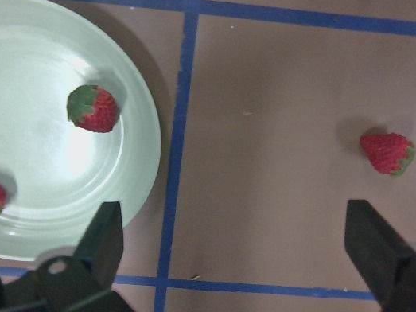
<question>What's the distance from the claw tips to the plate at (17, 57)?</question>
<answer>18.9 cm.</answer>
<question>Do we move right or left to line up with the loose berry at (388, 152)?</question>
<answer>Right.</answer>
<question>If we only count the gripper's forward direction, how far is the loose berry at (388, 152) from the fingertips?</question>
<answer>11.3 cm.</answer>
